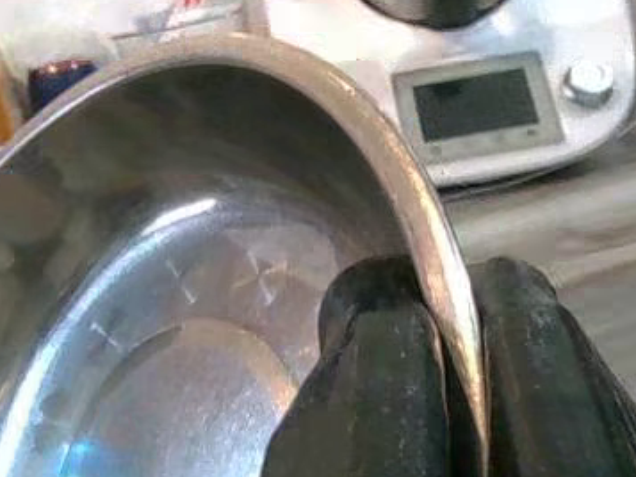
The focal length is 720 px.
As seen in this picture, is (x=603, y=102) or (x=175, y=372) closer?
(x=175, y=372)

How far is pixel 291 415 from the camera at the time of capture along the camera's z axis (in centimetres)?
7.1

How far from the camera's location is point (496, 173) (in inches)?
20.60

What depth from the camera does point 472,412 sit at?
7.0 cm

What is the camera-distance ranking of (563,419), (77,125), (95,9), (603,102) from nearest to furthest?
(563,419)
(77,125)
(603,102)
(95,9)

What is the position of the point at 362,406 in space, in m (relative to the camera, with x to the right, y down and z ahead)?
(0.004, 0.015, 0.064)

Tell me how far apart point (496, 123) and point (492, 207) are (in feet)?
0.225

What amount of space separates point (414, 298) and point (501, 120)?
481 millimetres

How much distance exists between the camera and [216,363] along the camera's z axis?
0.506ft

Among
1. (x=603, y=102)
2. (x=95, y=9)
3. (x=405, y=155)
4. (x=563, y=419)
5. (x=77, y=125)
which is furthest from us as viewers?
(x=95, y=9)

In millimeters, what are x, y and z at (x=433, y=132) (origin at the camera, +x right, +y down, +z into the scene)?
(87, -79, 538)

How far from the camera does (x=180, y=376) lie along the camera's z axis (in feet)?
0.525

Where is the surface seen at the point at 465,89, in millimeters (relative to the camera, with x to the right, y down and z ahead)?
(114, -114, 547)

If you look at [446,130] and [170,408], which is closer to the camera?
[170,408]

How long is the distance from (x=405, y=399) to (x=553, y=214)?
17.20 inches

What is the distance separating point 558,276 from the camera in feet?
1.258

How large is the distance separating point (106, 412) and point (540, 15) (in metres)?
0.504

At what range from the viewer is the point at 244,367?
149 millimetres

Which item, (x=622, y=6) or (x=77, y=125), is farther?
(x=622, y=6)

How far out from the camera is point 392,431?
6.1cm

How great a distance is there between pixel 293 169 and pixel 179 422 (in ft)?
0.193

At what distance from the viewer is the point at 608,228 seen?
0.433m

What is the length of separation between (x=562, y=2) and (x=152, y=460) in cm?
52.6
